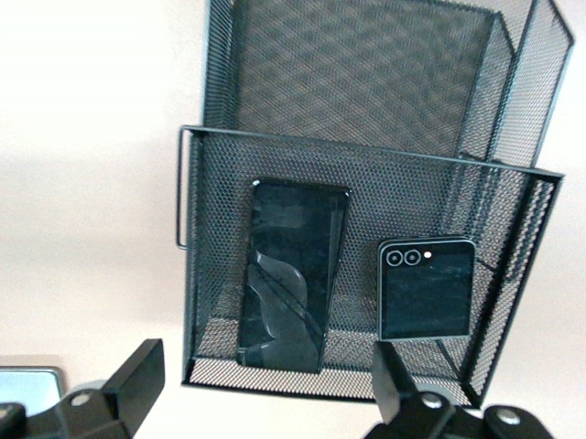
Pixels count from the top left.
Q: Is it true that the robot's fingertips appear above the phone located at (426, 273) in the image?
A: No.
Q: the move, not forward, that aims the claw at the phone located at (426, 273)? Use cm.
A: About 11.2 centimetres right and 0.7 centimetres up.
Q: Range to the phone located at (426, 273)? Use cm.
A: It's roughly 27.0 centimetres from the lens.
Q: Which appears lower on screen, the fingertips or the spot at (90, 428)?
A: The spot at (90, 428) is lower in the frame.
